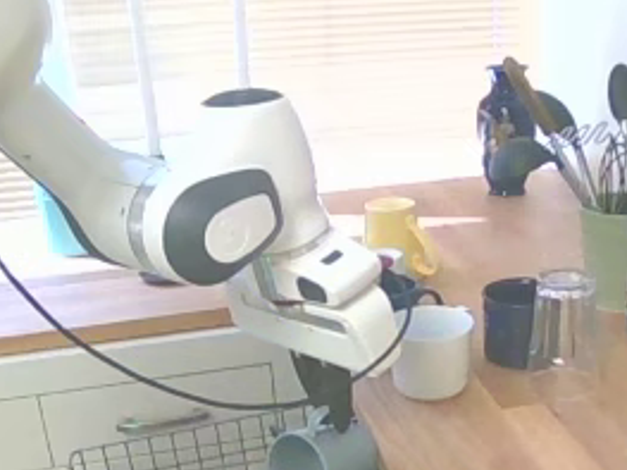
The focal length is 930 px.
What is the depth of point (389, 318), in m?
0.83
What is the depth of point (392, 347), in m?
0.83
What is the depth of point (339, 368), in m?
0.90
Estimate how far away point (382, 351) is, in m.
0.82
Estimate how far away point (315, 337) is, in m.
0.86
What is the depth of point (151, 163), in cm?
76.6
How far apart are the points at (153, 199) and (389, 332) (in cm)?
23.7
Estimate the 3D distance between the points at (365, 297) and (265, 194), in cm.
13.0
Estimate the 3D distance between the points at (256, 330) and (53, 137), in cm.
28.2
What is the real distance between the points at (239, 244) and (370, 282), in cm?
13.6
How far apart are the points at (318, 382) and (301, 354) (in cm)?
3.7
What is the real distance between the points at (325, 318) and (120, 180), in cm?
21.3
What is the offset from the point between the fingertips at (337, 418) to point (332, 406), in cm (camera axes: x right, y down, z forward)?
-0.4, -1.4, -2.8
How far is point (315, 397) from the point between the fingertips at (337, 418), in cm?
3.5
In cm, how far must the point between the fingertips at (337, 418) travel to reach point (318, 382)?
4.8
